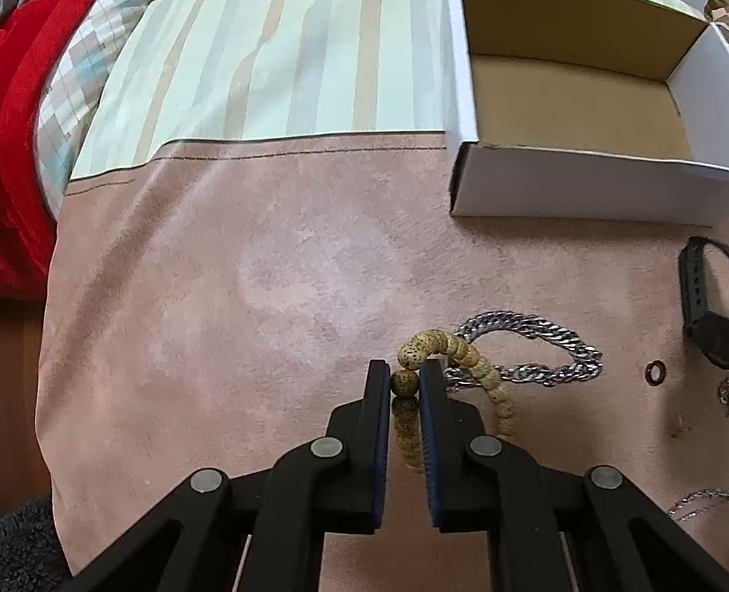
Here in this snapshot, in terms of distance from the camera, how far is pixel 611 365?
0.550ft

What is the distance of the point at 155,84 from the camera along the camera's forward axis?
23.5 centimetres

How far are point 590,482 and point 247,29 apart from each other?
32.2 centimetres

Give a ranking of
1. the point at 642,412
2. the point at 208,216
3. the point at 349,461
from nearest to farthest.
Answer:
the point at 349,461, the point at 642,412, the point at 208,216

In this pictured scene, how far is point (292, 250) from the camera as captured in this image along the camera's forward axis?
197 millimetres

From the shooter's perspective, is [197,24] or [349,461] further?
[197,24]

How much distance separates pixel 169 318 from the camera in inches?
7.77

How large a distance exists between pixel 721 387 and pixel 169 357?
317mm

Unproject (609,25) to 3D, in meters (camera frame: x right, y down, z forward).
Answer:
(0.143, -0.161, 0.156)

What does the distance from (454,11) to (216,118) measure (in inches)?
5.98

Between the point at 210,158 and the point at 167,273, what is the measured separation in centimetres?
7.1

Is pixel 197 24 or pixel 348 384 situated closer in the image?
pixel 348 384

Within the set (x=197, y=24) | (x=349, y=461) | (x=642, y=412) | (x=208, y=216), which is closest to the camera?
(x=349, y=461)

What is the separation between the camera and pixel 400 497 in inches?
6.67

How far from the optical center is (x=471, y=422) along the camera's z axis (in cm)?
8.9

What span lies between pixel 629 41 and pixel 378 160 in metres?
0.18

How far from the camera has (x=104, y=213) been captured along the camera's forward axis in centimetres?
21.6

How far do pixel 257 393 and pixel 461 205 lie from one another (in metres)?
0.14

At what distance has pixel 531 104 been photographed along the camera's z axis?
196 millimetres

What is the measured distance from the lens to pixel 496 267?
0.18 metres

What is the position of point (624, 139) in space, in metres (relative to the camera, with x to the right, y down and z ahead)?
(0.158, -0.094, 0.186)

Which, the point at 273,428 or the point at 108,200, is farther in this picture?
the point at 108,200

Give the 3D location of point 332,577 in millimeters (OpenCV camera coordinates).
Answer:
(-20, 146, 164)
